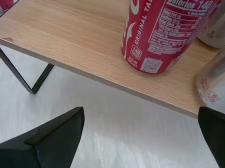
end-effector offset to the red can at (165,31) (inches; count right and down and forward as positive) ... [0.7, -2.1, 1.3]
